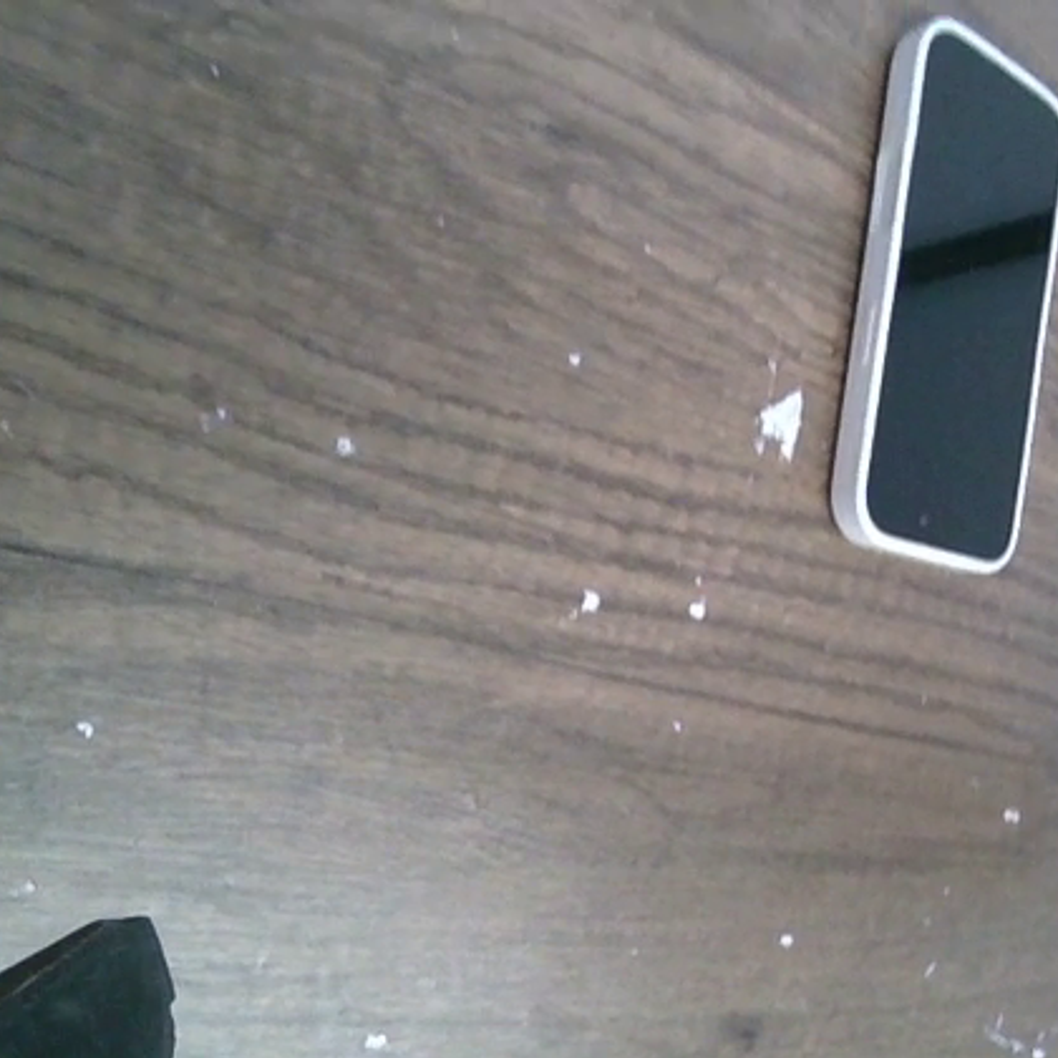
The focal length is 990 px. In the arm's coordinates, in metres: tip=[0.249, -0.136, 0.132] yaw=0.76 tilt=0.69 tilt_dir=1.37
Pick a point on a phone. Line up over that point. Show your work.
Phone: at (968, 195)
Going straight down, the gripper lands at: (275, 756)
Gap right in the image ≈ 0.197 m
Gap up in the image ≈ 0.144 m
Image right, in the arm's axes = (cos(yaw), sin(yaw)) = (cos(0.76), sin(0.76)) = (0.725, 0.689)
Image up, in the arm's axes = (-sin(yaw), cos(yaw)) = (-0.689, 0.725)
Move = gap right × image right + gap up × image up = 0.197 × (0.725, 0.689) + 0.144 × (-0.689, 0.725) = (0.044, 0.240) m
Goal = tip + move = (0.249, -0.136) + (0.044, 0.240) = (0.293, 0.104) m
Length of the move = √(0.044² + 0.240²) = 0.244 m
Lined up already (within 0.02 m)? 0.244 ≥ 0.02, so no
